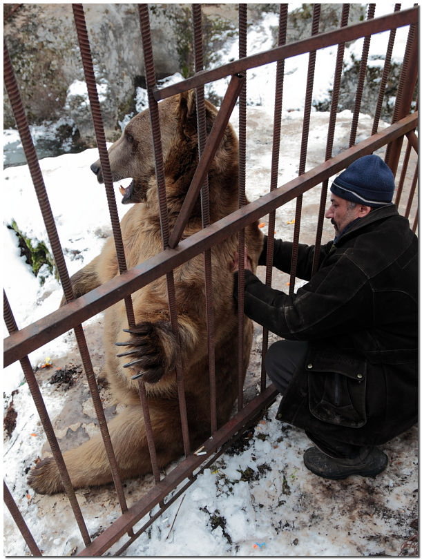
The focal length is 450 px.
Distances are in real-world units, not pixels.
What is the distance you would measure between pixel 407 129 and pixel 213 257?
5.55 feet

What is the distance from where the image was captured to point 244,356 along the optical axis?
2979 millimetres

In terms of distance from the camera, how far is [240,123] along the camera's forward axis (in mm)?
2068

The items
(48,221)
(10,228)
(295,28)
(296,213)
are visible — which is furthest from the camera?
(295,28)

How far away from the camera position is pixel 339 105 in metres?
11.0

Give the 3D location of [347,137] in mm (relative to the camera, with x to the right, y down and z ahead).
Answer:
(2094, -2200, 7000)

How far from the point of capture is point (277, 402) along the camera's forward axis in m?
3.22

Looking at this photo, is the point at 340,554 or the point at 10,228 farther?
the point at 10,228

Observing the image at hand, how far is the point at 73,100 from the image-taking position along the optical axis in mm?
13219

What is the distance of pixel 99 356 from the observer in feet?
12.9

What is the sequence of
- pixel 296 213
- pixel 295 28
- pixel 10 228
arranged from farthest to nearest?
1. pixel 295 28
2. pixel 10 228
3. pixel 296 213

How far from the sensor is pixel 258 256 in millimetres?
3014

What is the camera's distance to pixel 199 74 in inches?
64.5

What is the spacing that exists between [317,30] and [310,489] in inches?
96.4

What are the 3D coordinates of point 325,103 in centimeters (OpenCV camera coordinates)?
(270, -414, 1070)

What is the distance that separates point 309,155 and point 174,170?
465 cm

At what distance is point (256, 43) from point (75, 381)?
13455 mm

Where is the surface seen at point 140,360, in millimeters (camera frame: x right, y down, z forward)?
(-331, 376, 2135)

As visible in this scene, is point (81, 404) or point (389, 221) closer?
point (389, 221)

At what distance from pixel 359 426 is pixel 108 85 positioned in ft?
44.1

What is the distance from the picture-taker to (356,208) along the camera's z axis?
2465mm

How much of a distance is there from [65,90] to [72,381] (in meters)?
12.3

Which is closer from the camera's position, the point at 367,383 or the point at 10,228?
the point at 367,383
